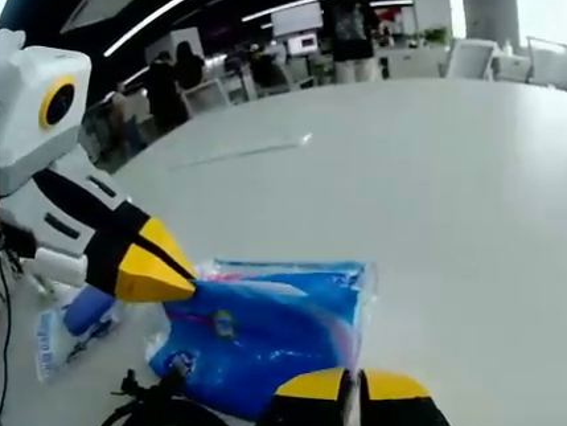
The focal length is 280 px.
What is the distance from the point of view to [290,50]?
3.025 meters

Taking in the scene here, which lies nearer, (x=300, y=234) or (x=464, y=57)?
(x=300, y=234)

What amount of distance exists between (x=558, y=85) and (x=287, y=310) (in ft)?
6.797

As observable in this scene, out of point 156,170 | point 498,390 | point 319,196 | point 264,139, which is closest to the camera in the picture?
point 498,390

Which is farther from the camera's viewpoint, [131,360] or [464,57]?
[464,57]

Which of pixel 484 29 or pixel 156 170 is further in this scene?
pixel 484 29

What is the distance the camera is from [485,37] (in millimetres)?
3159

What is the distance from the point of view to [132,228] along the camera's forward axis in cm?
14.5

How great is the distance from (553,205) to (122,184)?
2.698ft

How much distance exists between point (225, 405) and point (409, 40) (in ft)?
17.931

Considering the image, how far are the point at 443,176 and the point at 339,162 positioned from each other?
128 millimetres

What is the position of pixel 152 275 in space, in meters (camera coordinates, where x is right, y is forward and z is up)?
(-0.070, 0.134, -0.030)

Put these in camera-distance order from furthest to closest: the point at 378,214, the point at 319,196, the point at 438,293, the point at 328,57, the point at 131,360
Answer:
the point at 328,57, the point at 319,196, the point at 378,214, the point at 131,360, the point at 438,293

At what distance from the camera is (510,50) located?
1853 mm

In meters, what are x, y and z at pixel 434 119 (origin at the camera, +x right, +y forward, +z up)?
(0.238, 0.397, 0.163)

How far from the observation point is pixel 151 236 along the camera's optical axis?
152mm

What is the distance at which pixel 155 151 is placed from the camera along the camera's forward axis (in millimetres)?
834

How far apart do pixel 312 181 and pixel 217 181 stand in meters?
0.157

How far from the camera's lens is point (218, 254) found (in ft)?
0.806

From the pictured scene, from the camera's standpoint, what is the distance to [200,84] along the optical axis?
273.3 cm

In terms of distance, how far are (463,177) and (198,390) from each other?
11.33 inches

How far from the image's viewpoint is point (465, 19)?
3.426m

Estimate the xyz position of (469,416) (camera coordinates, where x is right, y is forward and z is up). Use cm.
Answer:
(7.9, 8.0, -9.1)
